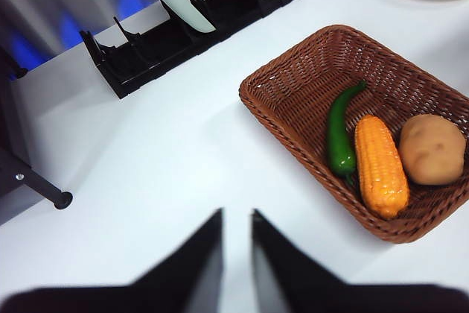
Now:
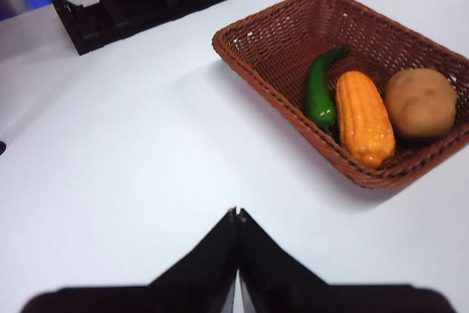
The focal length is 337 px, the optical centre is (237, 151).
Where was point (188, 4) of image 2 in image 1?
[211, 36]
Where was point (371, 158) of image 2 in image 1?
[387, 211]
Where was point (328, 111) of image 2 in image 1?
[348, 158]
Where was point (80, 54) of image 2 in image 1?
[120, 97]
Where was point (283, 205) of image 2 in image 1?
[312, 245]
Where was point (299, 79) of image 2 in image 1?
[320, 117]
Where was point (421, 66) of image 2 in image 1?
[434, 107]
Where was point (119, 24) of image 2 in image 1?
[151, 66]
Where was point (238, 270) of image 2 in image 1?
on the gripper
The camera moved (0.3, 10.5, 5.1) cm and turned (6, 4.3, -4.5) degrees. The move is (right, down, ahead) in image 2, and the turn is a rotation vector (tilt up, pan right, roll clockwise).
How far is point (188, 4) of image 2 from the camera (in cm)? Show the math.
Same point in image 1: (211, 36)
Lens distortion: small
Corrected for the turn = (211, 36) rotated by (-6, -4.3, 4.5) degrees = (194, 71)
Shift in y = 71 − 4 = 67 px
Pixels from centre = 71 − 151 = -80 px
Depth = (focal length × move down − pixels from centre × move ahead) ÷ shift = (337 × 10.5 − (-80) × 5.1) ÷ 67 = (3538.5 − (-408)) ÷ 67 = 3946.5 ÷ 67 = 58.9 cm
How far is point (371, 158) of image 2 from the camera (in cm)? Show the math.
Same point in image 1: (387, 211)
Lens distortion: small
Corrected for the turn = (387, 211) rotated by (-6, -4.3, 4.5) degrees = (355, 257)
Shift in y = 257 − 158 = 99 px
Pixels from centre = 257 − 151 = 106 px
Depth = (focal length × move down − pixels from centre × move ahead) ÷ shift = (337 × 10.5 − 106 × 5.1) ÷ 99 = (3538.5 − 540.6) ÷ 99 = 2997.9 ÷ 99 = 30.3 cm
